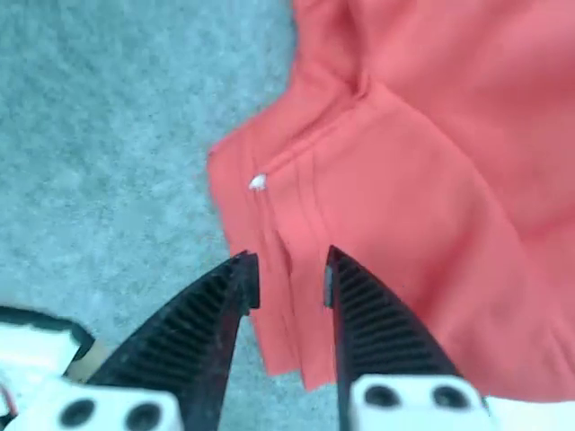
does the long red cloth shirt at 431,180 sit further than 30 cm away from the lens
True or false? False.
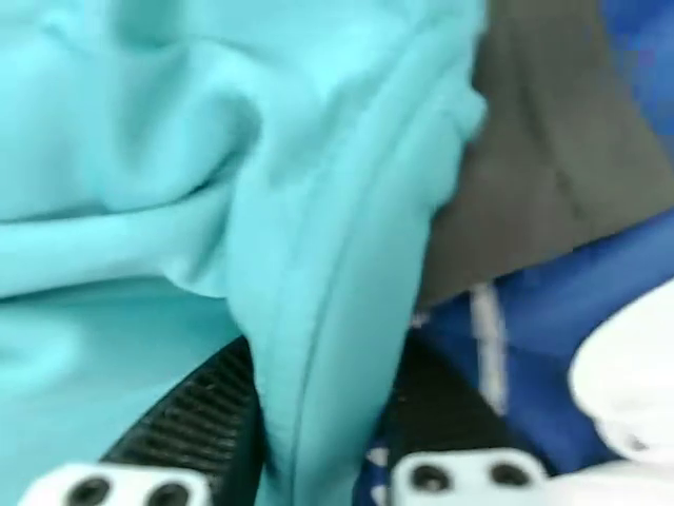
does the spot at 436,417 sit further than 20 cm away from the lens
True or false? False.
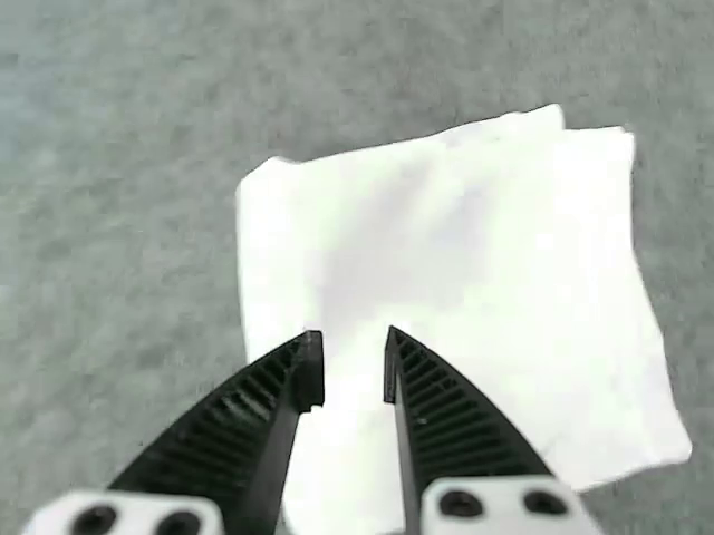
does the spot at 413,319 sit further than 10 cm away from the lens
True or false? True.
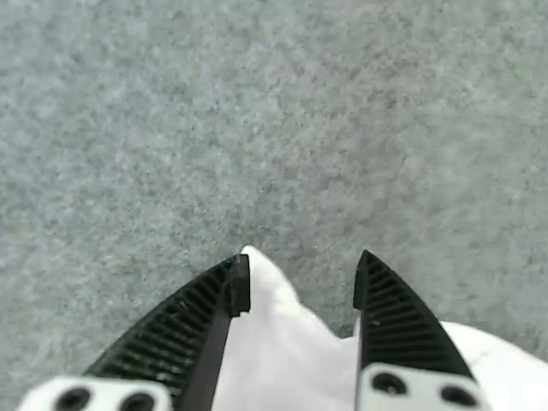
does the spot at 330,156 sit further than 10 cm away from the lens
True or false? True.
